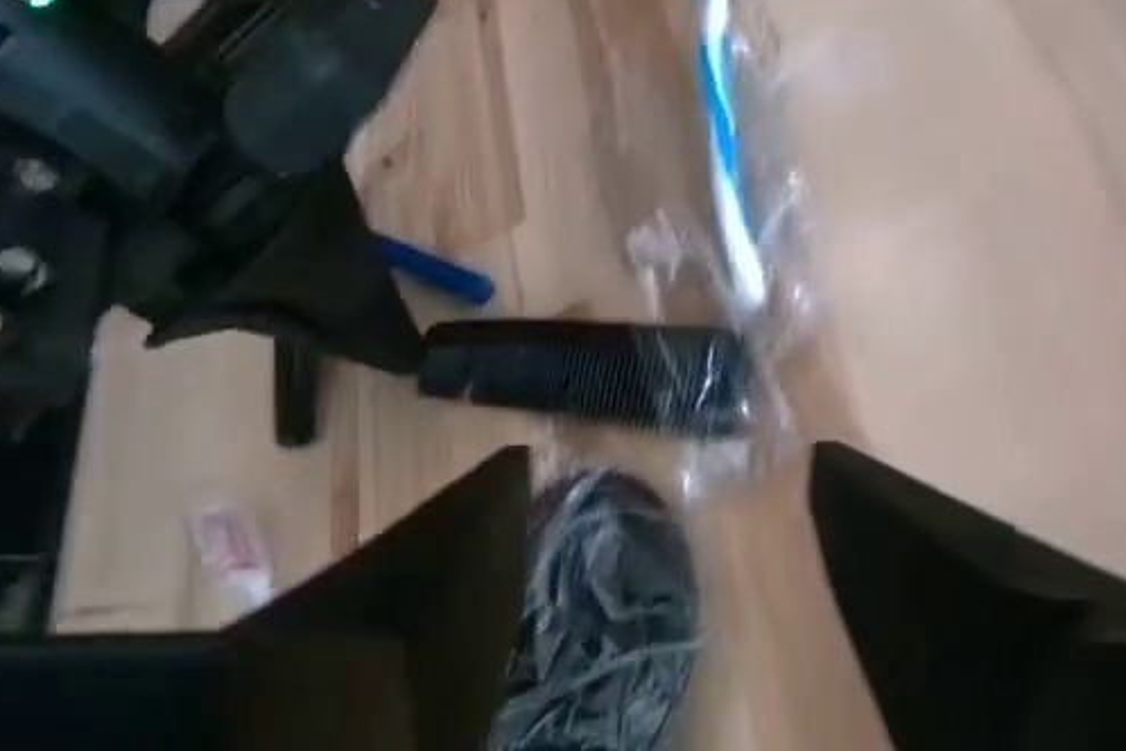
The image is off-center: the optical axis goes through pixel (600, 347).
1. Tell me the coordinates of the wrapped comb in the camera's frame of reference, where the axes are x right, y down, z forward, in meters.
(-0.010, 0.007, 0.216)
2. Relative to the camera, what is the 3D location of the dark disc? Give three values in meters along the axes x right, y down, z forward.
(-0.003, 0.058, 0.168)
